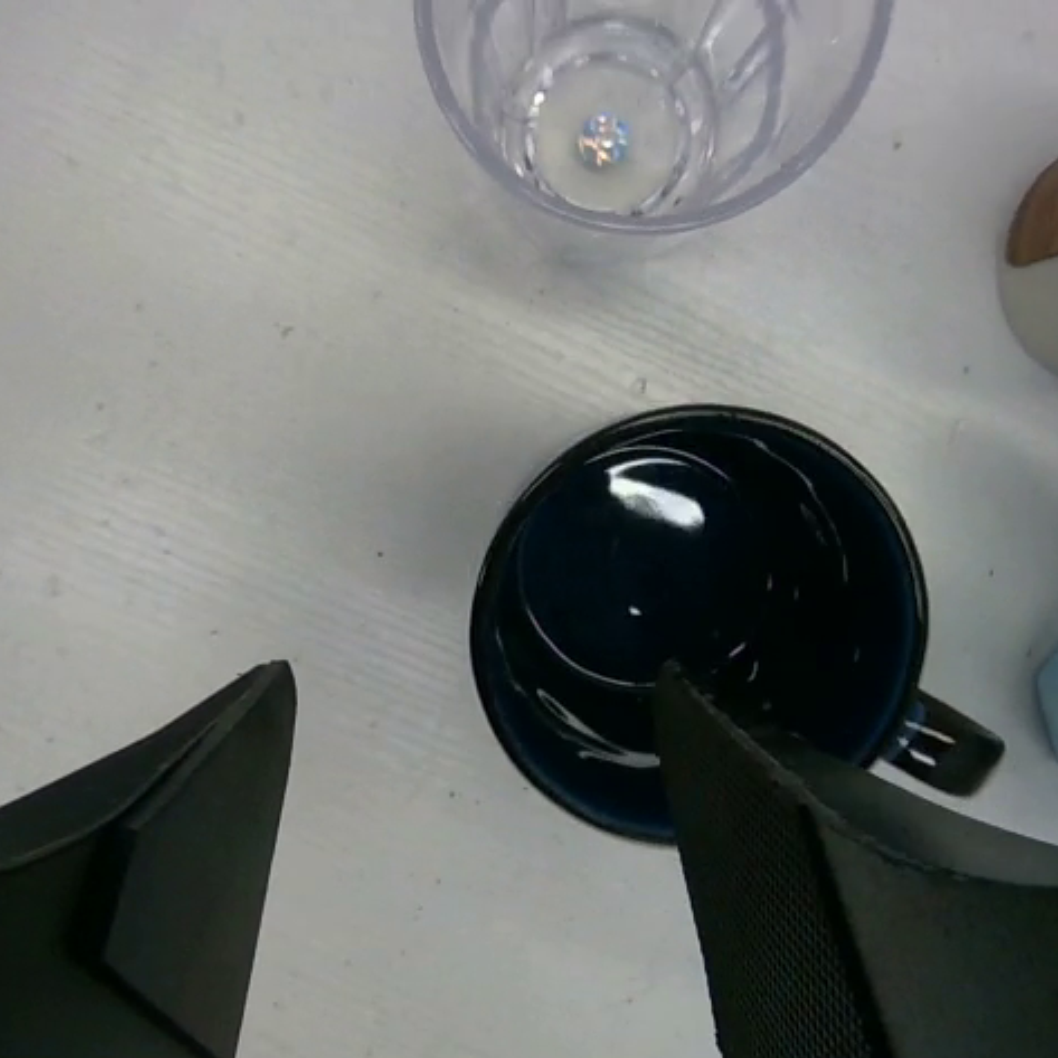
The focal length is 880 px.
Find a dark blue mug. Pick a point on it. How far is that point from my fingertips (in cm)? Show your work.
Where the fingertips would meet: at (468, 656), depth: about 14.9 cm
Dark blue mug: at (710, 537), depth: about 24.6 cm
Forward = object depth - fingertip depth = 24.6 - 14.9 = 9.7 cm
Right of the fingertips: about 6.7 cm
Down from the fingertips: about -2.2 cm
Distance = sqrt(forward^2 + right^2 + down^2) = sqrt(9.7^2 + 6.7^2 + (-2.2)^2) = 12.0 cm
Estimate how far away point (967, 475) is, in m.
0.244
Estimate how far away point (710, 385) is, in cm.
24.4
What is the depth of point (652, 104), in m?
0.234
